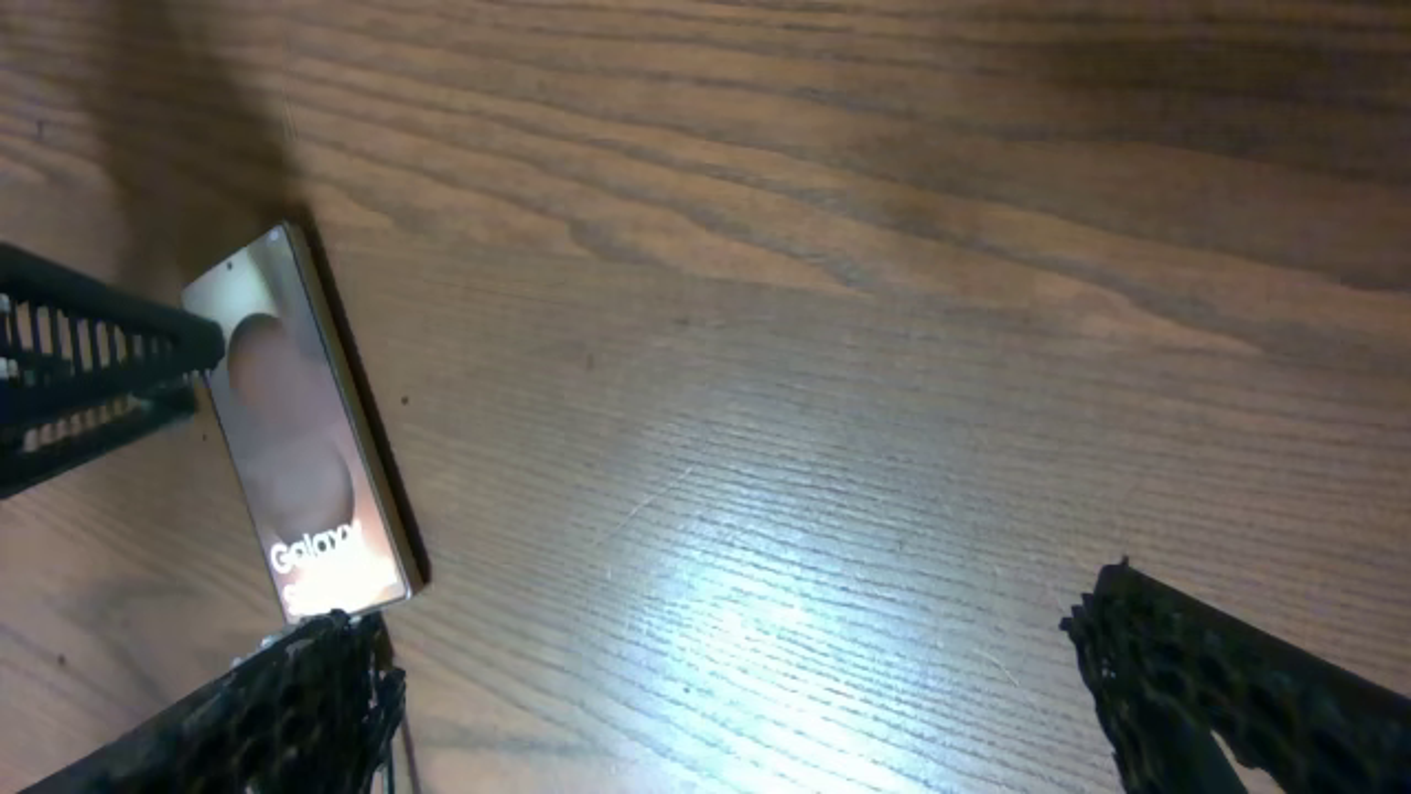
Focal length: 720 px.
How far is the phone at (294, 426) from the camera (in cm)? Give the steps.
Actual size ≈ 16.0 cm
Endpoints: (235, 254), (359, 613)
Size in the image = √((359 - 235)² + (613 - 254)²) = 380 px
Distance from the camera = focal length × actual size / size in the image = 720 × 16.0 / 380 = 30.3 cm
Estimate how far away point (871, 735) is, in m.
0.235
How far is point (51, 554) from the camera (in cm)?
37.7
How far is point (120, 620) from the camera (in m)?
0.362
